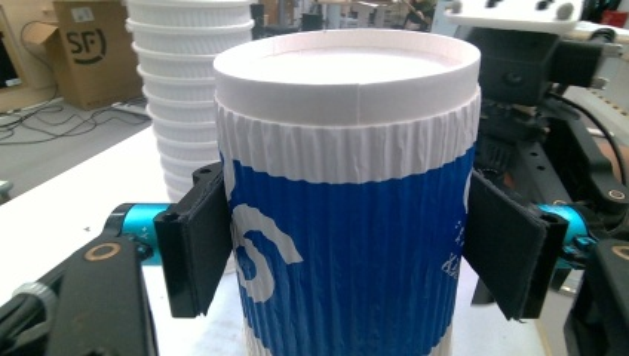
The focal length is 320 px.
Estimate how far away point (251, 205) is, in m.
0.072
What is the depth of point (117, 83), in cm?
227.0
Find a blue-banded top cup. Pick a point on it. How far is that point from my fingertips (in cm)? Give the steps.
Where the fingertips would meet: at (342, 199), depth ≈ 11.4 cm
Blue-banded top cup: at (347, 104), depth ≈ 5.7 cm
Ahead = object depth - fingertip depth = 5.7 - 11.4 = -5.7 cm
Right of the fingertips ≈ -0.4 cm
Down from the fingertips ≈ -2.0 cm
Straight-line distance = √(ahead² + right² + down²) = √((-5.7)² + (-0.4)² + (-2.0)²) = 6.1 cm
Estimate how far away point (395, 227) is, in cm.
6.7
